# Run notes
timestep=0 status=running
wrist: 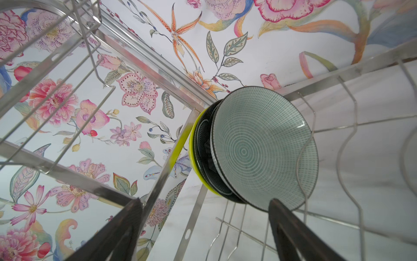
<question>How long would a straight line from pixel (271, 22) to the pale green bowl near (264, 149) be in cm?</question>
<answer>A straight line from pixel (271, 22) to the pale green bowl near (264, 149) would be 22.3 centimetres long.</answer>
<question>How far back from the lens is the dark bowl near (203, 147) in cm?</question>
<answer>The depth at the dark bowl near (203, 147) is 15.5 centimetres.</answer>
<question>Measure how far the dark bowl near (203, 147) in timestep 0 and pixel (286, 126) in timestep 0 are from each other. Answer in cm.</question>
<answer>Between the dark bowl near (203, 147) in timestep 0 and pixel (286, 126) in timestep 0, the distance is 9.4 centimetres.</answer>
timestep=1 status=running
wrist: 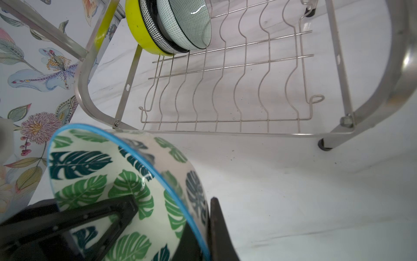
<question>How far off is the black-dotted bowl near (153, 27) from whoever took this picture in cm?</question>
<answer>Along the camera's viewing axis, the black-dotted bowl near (153, 27) is 21.2 centimetres out.</answer>
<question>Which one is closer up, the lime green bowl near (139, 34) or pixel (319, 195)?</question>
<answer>Between the lime green bowl near (139, 34) and pixel (319, 195), the one closer to the camera is pixel (319, 195).</answer>
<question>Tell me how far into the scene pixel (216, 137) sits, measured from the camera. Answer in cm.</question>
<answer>Along the camera's viewing axis, pixel (216, 137) is 25.8 centimetres out.</answer>
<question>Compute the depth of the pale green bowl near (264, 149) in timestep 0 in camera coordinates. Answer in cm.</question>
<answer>Seen from the camera, the pale green bowl near (264, 149) in timestep 0 lies at a depth of 16.9 centimetres.</answer>
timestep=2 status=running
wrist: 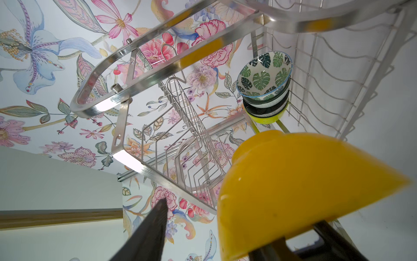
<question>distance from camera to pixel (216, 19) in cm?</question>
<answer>The depth at pixel (216, 19) is 42.2 centimetres.</answer>
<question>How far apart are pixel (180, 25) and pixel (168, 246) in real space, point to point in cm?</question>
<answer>A straight line from pixel (180, 25) to pixel (168, 246) would be 85.8 centimetres long.</answer>
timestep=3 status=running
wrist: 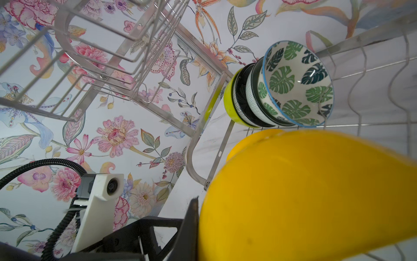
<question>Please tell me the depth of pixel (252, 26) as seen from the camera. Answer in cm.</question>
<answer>Looking through the camera, pixel (252, 26) is about 42.1 centimetres away.</answer>
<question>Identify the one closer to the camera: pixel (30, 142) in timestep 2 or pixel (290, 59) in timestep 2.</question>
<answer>Of pixel (30, 142) in timestep 2 and pixel (290, 59) in timestep 2, the one in front from the camera's view is pixel (290, 59) in timestep 2.</answer>
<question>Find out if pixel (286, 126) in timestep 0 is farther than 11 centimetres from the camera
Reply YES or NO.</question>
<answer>YES</answer>
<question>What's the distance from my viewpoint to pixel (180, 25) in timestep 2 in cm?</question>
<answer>Pixel (180, 25) in timestep 2 sits 40.5 centimetres from the camera.</answer>
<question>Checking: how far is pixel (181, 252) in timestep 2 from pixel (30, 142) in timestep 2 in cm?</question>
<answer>From pixel (181, 252) in timestep 2 to pixel (30, 142) in timestep 2 it is 73.3 centimetres.</answer>
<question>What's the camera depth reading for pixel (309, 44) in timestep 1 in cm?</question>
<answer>The distance from the camera to pixel (309, 44) in timestep 1 comes out to 24.9 centimetres.</answer>
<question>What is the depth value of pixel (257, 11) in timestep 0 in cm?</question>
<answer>The depth at pixel (257, 11) in timestep 0 is 25.8 centimetres.</answer>
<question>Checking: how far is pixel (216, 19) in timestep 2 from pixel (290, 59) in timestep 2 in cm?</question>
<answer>Measured point to point, pixel (216, 19) in timestep 2 and pixel (290, 59) in timestep 2 are 24.2 centimetres apart.</answer>
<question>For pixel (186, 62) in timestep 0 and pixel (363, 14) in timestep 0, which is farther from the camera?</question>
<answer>Checking pixel (186, 62) in timestep 0 against pixel (363, 14) in timestep 0, the farther from the camera turns out to be pixel (186, 62) in timestep 0.</answer>
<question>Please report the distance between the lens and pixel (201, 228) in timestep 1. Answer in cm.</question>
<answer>Pixel (201, 228) in timestep 1 is at a depth of 6.3 centimetres.</answer>
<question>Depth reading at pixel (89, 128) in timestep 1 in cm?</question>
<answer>From where the picture was taken, pixel (89, 128) in timestep 1 is about 7.4 centimetres away.</answer>
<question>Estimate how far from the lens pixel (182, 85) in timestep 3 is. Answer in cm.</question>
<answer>Pixel (182, 85) in timestep 3 has a depth from the camera of 65.1 centimetres.</answer>
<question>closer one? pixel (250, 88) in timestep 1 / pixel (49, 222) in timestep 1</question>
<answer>Between pixel (49, 222) in timestep 1 and pixel (250, 88) in timestep 1, the nearer to the camera turns out to be pixel (49, 222) in timestep 1.</answer>
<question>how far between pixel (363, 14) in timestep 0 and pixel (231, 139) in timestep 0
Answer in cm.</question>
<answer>Measured point to point, pixel (363, 14) in timestep 0 and pixel (231, 139) in timestep 0 are 23.6 centimetres apart.</answer>
